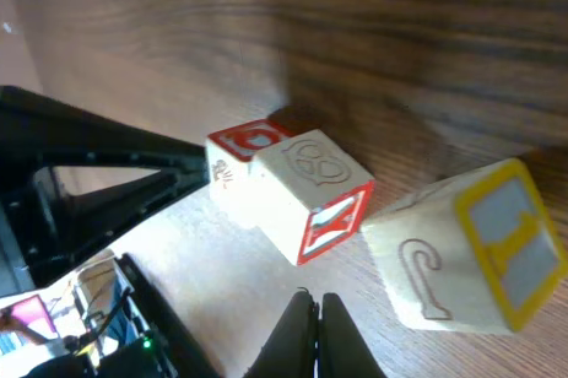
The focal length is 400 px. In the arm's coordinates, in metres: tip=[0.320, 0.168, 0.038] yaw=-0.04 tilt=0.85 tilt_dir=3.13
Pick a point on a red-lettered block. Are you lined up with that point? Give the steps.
Red-lettered block: at (313, 185)
Spot straight below the gripper: (433, 233)
Gap right in the image ≈ -0.031 m
Gap up in the image ≈ 0.012 m
Image right, in the arm's axes = (cos(yaw), sin(yaw)) = (cos(-0.04), sin(-0.04)) = (0.999, -0.040)
Image up, in the arm's axes = (-sin(yaw), cos(yaw)) = (0.040, 0.999)
Move = gap right × image right + gap up × image up = -0.031 × (0.999, -0.040) + 0.012 × (0.040, 0.999) = (-0.030, 0.013) m
Goal = tip + move = (0.320, 0.168) + (-0.030, 0.013) = (0.290, 0.181) m
Distance to move = √((-0.030)² + 0.013²) = 0.033 m
Lined up (within 0.02 m)? 0.033 ≥ 0.02, so no
